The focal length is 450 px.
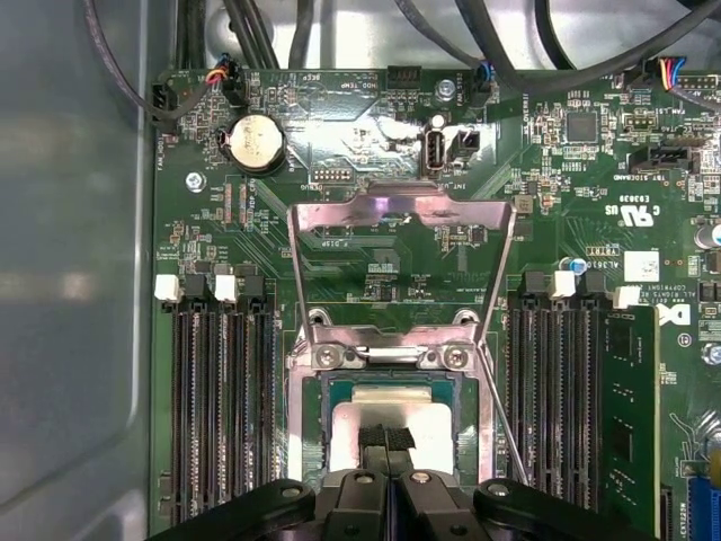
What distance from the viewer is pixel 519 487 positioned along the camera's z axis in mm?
105

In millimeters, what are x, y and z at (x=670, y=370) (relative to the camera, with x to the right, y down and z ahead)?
(117, 35, 166)

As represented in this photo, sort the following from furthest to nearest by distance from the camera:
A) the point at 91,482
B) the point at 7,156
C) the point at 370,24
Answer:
the point at 370,24, the point at 91,482, the point at 7,156

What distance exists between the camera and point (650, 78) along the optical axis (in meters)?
0.159

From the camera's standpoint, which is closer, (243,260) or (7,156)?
(7,156)

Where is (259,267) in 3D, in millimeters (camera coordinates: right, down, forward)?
(-38, -3, 169)

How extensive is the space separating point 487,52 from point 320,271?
92 millimetres

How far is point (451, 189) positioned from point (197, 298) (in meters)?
0.099

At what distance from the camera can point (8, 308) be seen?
0.341 feet

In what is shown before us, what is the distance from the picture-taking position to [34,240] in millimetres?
112

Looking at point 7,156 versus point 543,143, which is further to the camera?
point 543,143

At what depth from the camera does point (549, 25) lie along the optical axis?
0.171m

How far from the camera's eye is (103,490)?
14.3 centimetres

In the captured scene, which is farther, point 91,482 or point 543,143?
point 543,143

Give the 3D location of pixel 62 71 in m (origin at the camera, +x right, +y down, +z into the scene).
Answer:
(-0.082, -0.056, 0.121)

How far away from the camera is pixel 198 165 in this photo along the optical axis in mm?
170

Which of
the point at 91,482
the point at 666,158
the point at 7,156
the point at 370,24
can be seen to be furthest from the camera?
the point at 370,24

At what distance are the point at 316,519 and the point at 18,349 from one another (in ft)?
0.270

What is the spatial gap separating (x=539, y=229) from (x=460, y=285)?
0.121 feet

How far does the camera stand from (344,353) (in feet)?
0.532

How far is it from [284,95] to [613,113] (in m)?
0.126

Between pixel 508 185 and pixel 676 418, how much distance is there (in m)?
0.108

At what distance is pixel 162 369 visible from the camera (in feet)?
0.546
